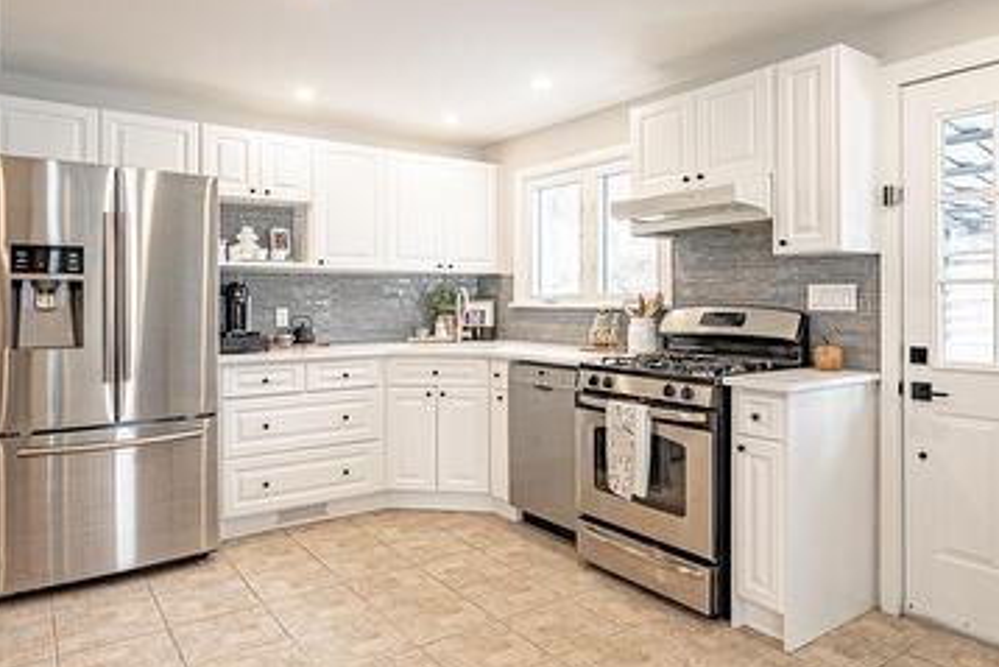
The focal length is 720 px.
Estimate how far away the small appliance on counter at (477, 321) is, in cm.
528.5
